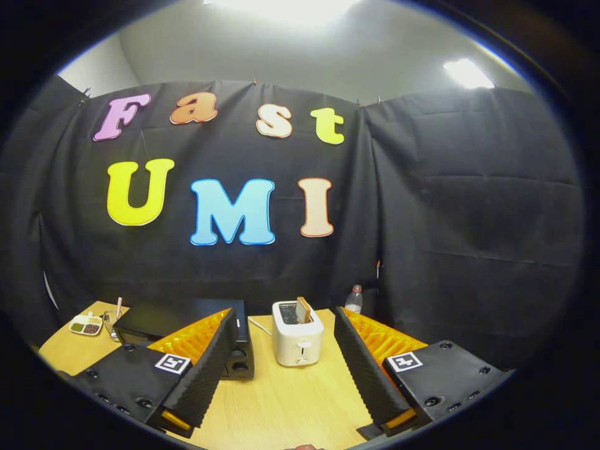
closer to viewer the point at x=349, y=211 vs the white pop-up toaster at x=295, y=340 - The white pop-up toaster at x=295, y=340.
depth at the point at x=166, y=225 - 73.4 cm.
the white pop-up toaster at x=295, y=340 to the point at x=349, y=211 dist - 78.9 cm.
the point at x=335, y=205 camera distance - 105.9 cm.
the point at x=372, y=282 depth from viewpoint - 107.7 cm.
the point at x=358, y=110 distance from viewpoint - 115.6 cm.
direct distance the point at x=358, y=110–the point at x=335, y=205 - 81.3 cm.
